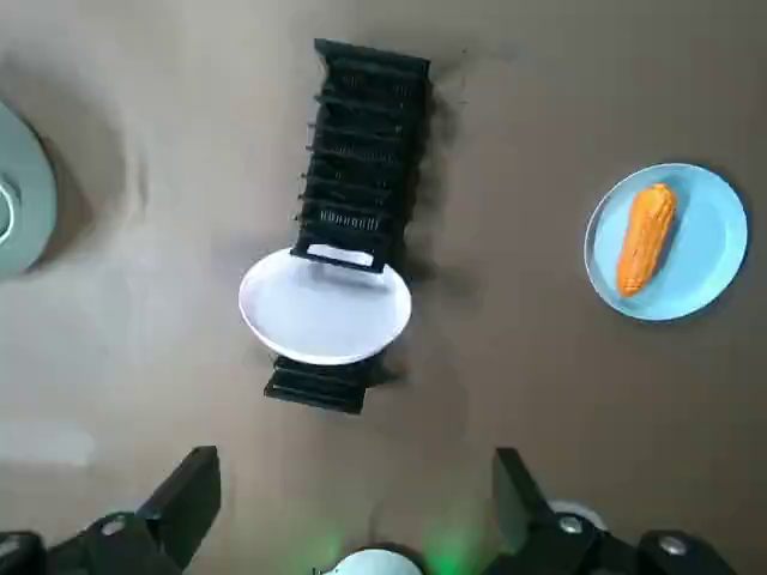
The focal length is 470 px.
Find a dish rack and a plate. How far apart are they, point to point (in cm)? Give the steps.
Dish rack: at (357, 198), depth: about 53.4 cm
Plate: at (704, 250), depth: about 55.5 cm
Difference across the image: about 42.0 cm
Depth difference = 55.5 - 53.4 = 2.1 cm
Total distance = sqrt(difference across the image^2 + depth difference^2) = sqrt(42.0^2 + 2.1^2) = 42.1 cm
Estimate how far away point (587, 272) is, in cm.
57.1
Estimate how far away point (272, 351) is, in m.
0.622
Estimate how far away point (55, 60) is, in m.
0.555
